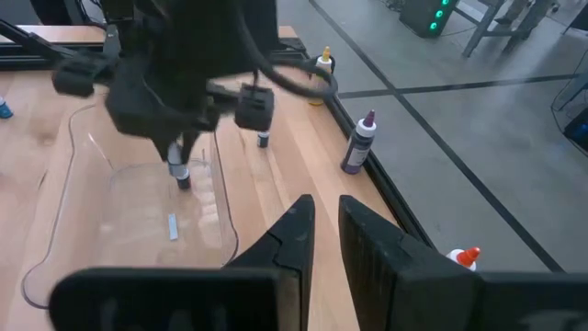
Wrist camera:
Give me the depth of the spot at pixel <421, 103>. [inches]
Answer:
Looks like 88.4in.
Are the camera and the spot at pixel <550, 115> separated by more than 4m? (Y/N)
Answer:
N.
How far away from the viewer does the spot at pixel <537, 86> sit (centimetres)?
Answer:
Around 267.8cm.
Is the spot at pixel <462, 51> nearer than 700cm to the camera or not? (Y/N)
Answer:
Y.
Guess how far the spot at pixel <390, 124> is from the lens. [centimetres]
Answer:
Its depth is about 201.5cm.
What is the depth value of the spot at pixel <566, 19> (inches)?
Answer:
142.7in.
